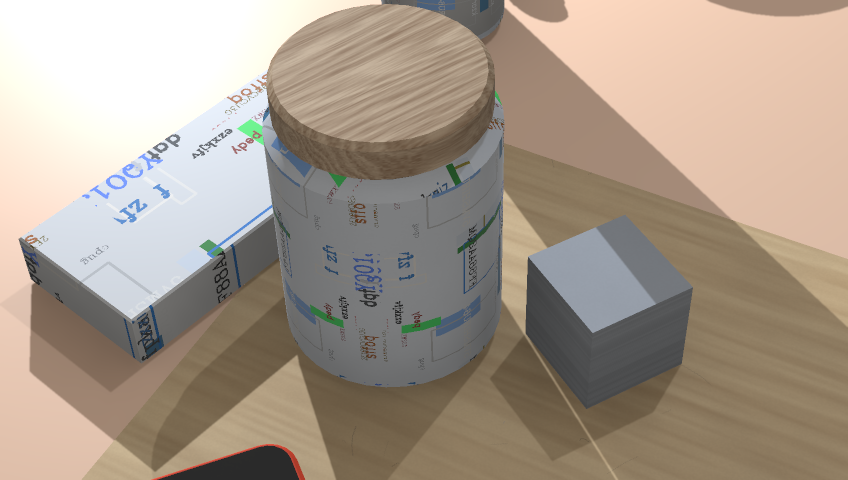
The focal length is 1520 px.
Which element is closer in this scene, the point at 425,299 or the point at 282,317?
the point at 425,299

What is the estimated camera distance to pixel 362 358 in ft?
1.652

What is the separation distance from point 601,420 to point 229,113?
0.190m

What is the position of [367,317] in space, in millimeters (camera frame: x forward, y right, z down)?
(488, -18, 25)

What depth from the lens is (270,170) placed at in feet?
1.555

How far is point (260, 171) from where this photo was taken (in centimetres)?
56.4

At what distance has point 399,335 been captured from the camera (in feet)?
1.620

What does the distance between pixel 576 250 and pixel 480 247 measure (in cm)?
4.1

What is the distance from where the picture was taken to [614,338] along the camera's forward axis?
492 mm

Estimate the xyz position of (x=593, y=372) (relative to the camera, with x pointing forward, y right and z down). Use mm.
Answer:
(499, 56, 43)

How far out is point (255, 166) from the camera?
0.566 m

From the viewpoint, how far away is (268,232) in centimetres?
55.1

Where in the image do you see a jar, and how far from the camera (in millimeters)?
[387, 192], 451 millimeters

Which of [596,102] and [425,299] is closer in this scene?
[425,299]

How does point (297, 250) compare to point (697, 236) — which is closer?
point (297, 250)

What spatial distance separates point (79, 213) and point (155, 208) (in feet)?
0.090

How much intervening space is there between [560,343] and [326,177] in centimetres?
10.8

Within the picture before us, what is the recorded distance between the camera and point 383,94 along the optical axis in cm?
45.5

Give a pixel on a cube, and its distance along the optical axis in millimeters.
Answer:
[606,310], 490 millimeters
